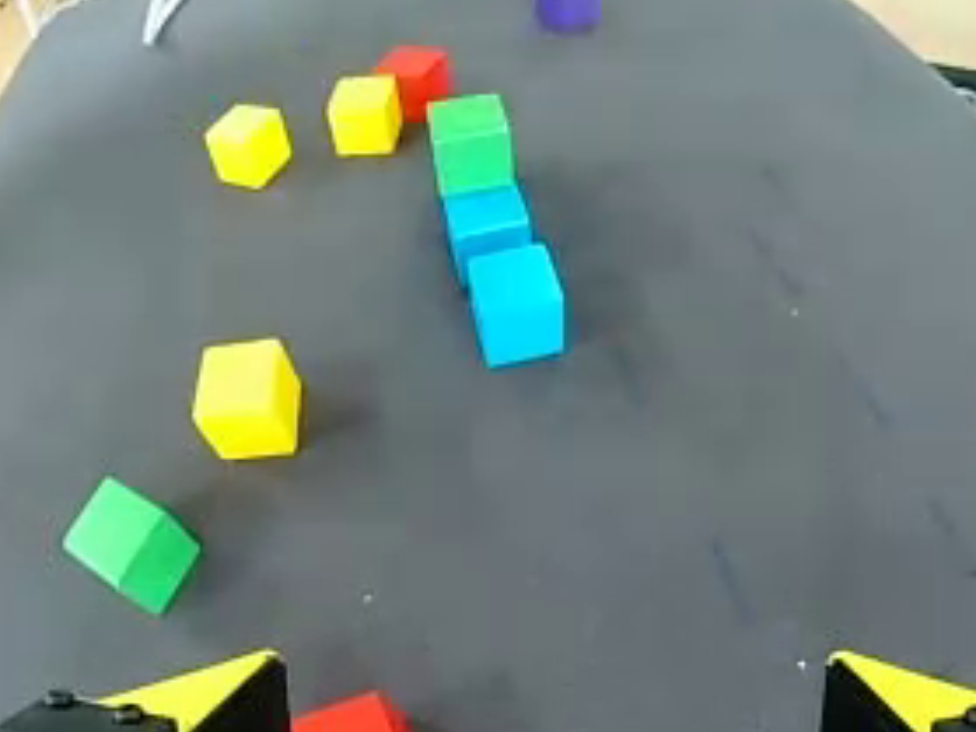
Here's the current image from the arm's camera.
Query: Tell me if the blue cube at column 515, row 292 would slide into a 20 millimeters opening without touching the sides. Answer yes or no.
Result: No
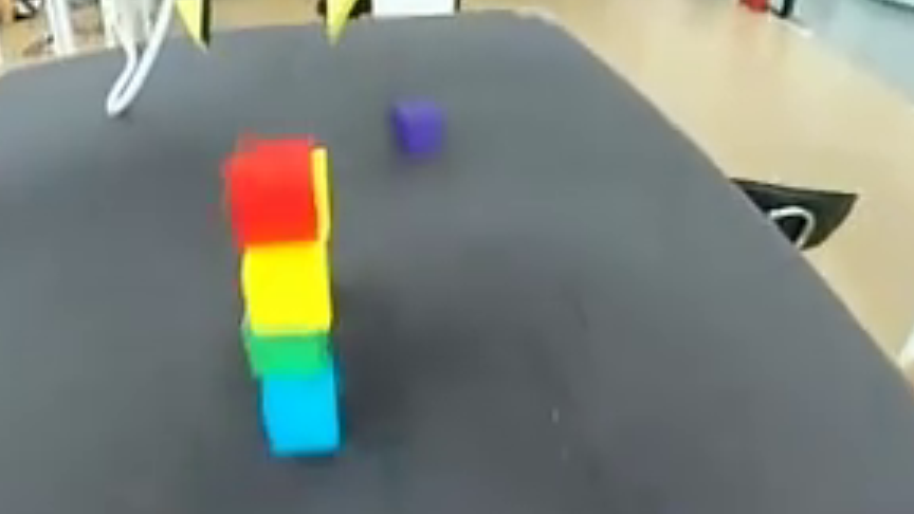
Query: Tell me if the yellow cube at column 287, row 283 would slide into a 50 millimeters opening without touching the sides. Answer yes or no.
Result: Yes
